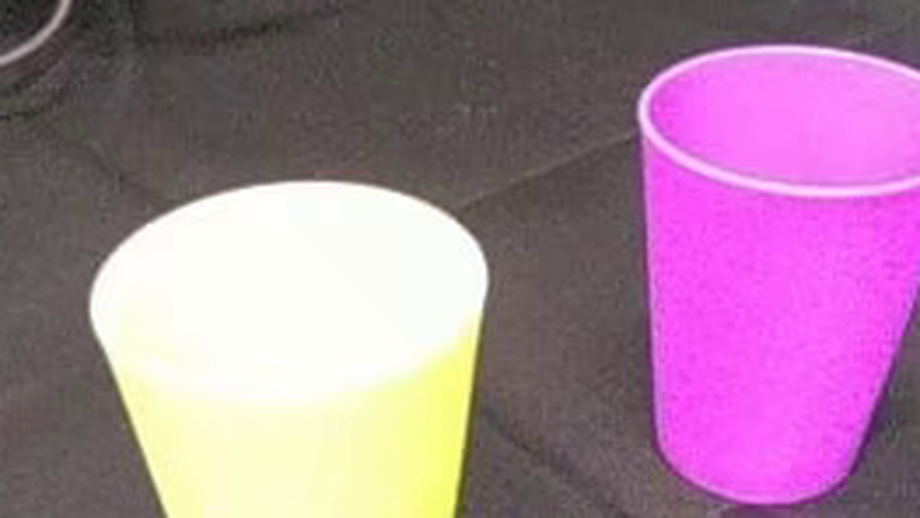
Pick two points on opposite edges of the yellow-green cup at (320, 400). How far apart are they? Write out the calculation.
Physical size ≈ 5.6 cm
Edges: (149, 465), (477, 342)
Size in the image = √((477 - 149)² + (465 - 342)²) = 350 px
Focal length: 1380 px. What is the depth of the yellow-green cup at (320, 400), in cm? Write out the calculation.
Depth = focal length × physical size / size in the image = 1380 × 5.6 / 350 = 22.1 cm
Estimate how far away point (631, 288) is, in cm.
36.6
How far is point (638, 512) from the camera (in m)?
0.297
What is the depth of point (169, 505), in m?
0.232
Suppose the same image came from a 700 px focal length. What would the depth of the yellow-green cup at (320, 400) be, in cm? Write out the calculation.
Depth = focal length × physical size / size in the image = 700 × 5.6 / 350 = 11.2 cm
